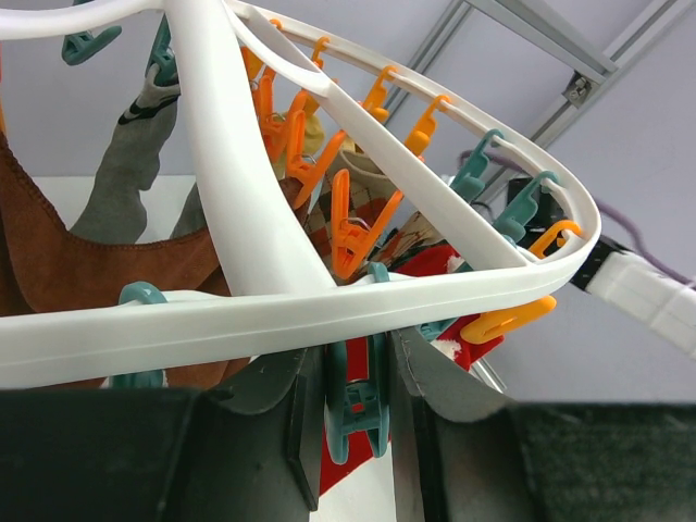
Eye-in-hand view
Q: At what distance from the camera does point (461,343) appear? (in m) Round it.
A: Around 0.23 metres.
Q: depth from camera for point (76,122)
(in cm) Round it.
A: Roughly 56 centimetres.
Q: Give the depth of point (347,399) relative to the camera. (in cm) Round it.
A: It's 12 centimetres away.
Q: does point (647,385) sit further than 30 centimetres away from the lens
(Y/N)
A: Y
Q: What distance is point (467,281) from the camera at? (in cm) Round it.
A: Maybe 13 centimetres.
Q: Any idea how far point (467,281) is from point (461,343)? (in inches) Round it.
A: approx 4 inches
